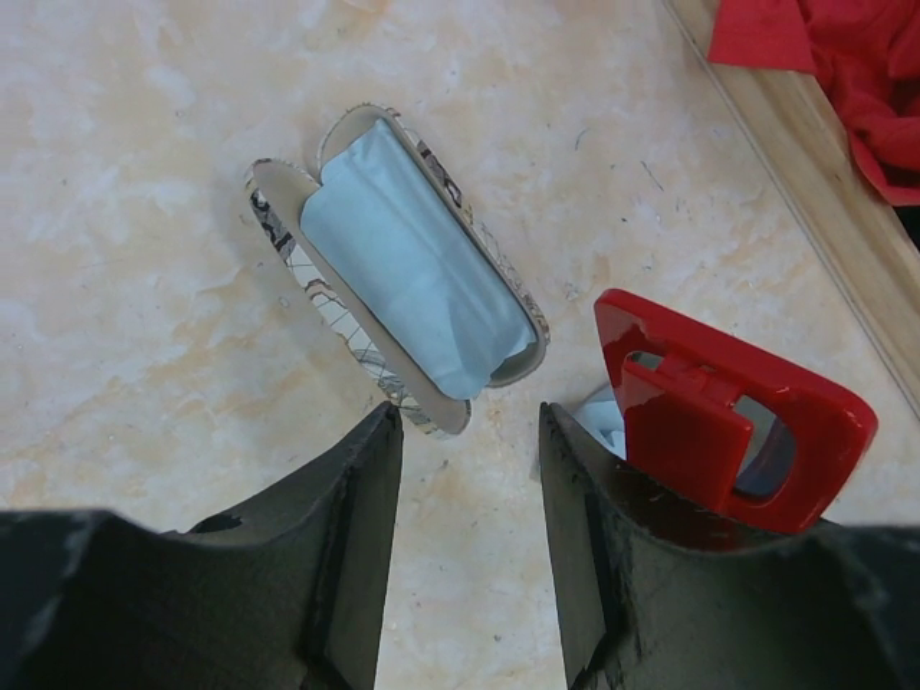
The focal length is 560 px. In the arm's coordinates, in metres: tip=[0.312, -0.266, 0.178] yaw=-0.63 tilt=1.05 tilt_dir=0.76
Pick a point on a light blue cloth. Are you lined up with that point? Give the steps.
Light blue cloth: at (375, 222)
Going straight down, the gripper lands at: (383, 426)
Error right in the image ≈ -0.009 m
Error up in the image ≈ 0.106 m
Image right, in the arm's axes = (cos(yaw), sin(yaw)) = (cos(-0.63), sin(-0.63)) = (0.808, -0.589)
Image up, in the arm's axes = (-sin(yaw), cos(yaw)) = (0.589, 0.808)
Move = error right × image right + error up × image up = -0.009 × (0.808, -0.589) + 0.106 × (0.589, 0.808) = (0.055, 0.091) m
Target = tip + move = (0.312, -0.266) + (0.055, 0.091) = (0.367, -0.175) m
Distance to move = √(0.055² + 0.091²) = 0.106 m
Lined up (within 0.02 m)? 0.106 ≥ 0.02, so no
